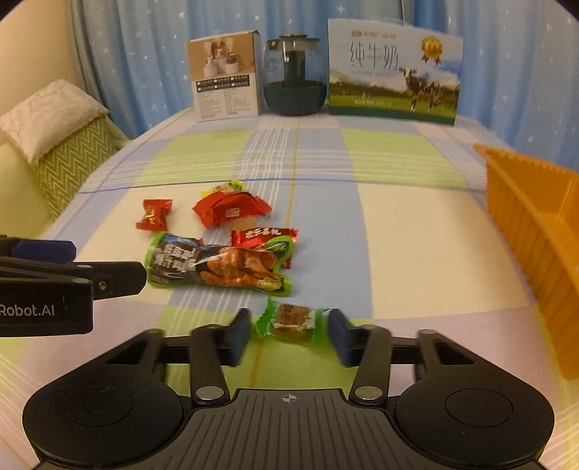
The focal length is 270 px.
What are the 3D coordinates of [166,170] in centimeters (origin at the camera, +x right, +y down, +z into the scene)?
(-17.2, -11.3, 34.6)

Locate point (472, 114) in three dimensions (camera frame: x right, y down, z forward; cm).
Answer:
(51.1, -37.7, 55.6)

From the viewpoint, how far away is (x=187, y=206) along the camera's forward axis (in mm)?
278

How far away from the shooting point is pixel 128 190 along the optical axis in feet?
1.050

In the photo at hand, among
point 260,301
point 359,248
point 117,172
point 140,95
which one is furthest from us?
point 140,95

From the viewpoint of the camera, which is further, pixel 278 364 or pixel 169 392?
pixel 278 364

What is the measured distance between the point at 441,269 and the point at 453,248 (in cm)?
3.3

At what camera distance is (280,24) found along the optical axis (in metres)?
0.594

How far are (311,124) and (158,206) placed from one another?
308mm

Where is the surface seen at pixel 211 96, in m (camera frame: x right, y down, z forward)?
(-0.156, -0.311, 0.470)

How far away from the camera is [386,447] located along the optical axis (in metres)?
0.039

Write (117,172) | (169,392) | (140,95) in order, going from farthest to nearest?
(140,95)
(117,172)
(169,392)

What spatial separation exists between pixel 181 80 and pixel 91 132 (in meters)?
0.448

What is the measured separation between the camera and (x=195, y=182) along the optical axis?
0.313 metres

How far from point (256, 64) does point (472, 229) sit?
46.4cm

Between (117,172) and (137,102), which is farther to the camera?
(137,102)

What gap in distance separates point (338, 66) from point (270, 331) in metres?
0.477

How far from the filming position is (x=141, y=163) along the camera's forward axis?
0.377 m

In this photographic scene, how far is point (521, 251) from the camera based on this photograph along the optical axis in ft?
0.588

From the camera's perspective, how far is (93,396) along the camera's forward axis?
45 millimetres

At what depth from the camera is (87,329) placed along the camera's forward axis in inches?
3.34

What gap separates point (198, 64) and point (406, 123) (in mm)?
422
